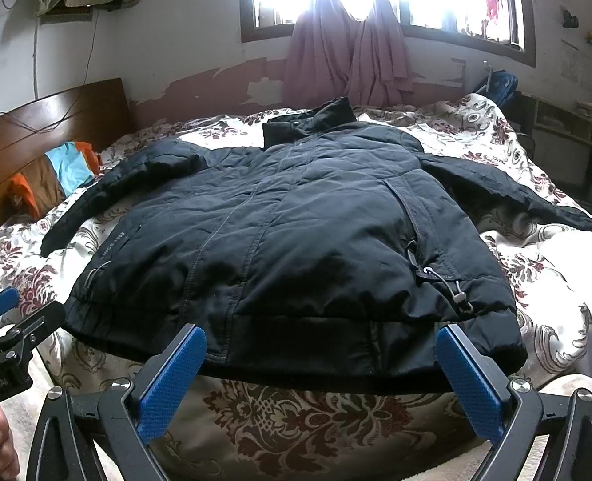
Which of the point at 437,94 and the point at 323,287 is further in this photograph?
the point at 437,94

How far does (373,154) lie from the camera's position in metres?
0.453

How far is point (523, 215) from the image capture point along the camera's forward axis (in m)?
0.358

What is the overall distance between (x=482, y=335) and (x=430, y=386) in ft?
0.162

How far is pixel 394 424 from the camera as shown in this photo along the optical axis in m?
0.170

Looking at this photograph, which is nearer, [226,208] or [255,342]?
[255,342]

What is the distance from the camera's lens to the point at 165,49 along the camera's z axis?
1.236m

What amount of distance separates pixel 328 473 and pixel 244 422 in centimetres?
8.6

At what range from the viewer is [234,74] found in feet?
4.375

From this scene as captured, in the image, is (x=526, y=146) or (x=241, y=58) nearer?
(x=526, y=146)

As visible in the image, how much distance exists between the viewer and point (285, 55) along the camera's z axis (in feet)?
4.105

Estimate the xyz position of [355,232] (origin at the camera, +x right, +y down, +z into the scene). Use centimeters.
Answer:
(4.7, -0.6, 21.2)

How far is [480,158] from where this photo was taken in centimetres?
72.7

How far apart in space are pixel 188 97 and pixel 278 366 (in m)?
1.711

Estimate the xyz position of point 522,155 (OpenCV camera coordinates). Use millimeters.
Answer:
(746, -298, 651)

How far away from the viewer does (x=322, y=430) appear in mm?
180

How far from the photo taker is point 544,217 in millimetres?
343

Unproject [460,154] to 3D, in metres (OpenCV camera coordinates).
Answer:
(0.537, -0.292, 0.756)

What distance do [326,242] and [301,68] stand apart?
1395 mm

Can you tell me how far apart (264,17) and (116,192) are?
1.377 metres

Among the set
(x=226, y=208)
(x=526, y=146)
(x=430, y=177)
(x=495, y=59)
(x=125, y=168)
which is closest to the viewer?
(x=226, y=208)

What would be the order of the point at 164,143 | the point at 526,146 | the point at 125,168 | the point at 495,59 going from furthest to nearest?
the point at 495,59, the point at 526,146, the point at 164,143, the point at 125,168

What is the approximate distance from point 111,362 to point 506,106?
156.3cm
